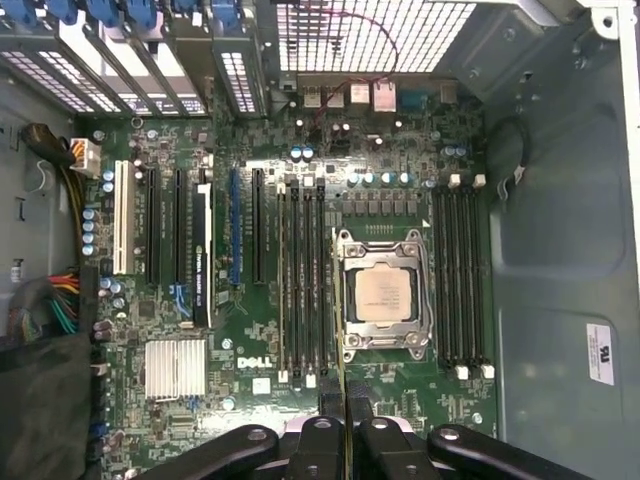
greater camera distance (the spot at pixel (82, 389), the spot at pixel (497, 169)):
the spot at pixel (497, 169)
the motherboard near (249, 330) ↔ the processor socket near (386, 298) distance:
10.9 centimeters
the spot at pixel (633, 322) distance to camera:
18.8 centimeters
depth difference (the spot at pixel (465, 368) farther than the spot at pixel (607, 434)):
9.5 centimeters
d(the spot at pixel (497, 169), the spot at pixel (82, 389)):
34.3 centimeters
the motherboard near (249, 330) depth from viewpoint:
30.8 centimeters
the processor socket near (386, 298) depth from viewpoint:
30.8 centimeters
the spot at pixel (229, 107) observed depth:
28.5 centimeters
